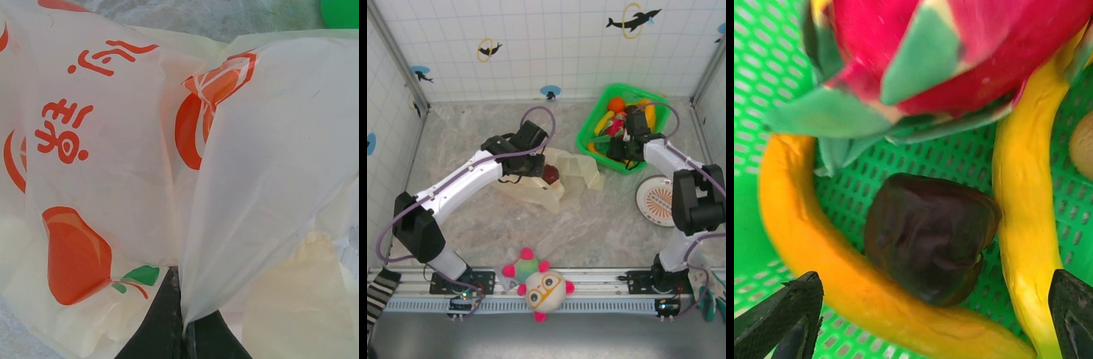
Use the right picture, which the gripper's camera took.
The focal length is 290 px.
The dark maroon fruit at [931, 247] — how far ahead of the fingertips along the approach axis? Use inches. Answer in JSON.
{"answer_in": 0.7}
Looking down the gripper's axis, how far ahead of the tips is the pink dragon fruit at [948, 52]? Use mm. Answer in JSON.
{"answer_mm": 19}
